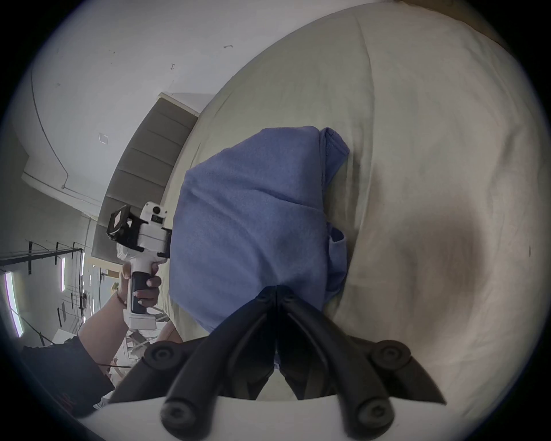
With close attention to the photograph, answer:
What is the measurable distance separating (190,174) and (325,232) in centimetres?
15.5

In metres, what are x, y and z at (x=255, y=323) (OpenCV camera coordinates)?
(-0.010, 0.049, 0.068)

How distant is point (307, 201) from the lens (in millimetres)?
100

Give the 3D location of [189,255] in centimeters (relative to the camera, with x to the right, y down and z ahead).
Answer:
(-9.3, 3.8, 15.8)

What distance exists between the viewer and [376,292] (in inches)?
2.95

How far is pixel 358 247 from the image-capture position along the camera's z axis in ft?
0.293

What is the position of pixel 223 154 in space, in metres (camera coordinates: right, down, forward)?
(-0.047, -0.060, 0.135)

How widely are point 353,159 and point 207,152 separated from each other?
1.135 ft

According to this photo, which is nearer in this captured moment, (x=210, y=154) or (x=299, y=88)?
(x=299, y=88)

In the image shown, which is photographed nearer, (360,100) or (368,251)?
(368,251)

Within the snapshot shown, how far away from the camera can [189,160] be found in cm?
48.3

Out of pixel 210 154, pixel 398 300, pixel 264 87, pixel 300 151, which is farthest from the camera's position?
pixel 210 154

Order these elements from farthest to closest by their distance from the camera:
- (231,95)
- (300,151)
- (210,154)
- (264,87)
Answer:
1. (231,95)
2. (210,154)
3. (264,87)
4. (300,151)

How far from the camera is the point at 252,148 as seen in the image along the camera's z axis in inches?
4.74

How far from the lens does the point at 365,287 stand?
3.14 inches

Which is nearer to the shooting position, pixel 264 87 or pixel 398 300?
pixel 398 300

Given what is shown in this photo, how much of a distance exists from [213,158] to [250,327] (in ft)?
0.466

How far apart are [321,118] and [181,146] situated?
1.091 metres

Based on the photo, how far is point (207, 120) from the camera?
1.818ft

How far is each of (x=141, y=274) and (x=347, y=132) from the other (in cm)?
32.7

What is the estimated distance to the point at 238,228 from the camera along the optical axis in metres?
0.122

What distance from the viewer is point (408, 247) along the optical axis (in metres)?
0.070
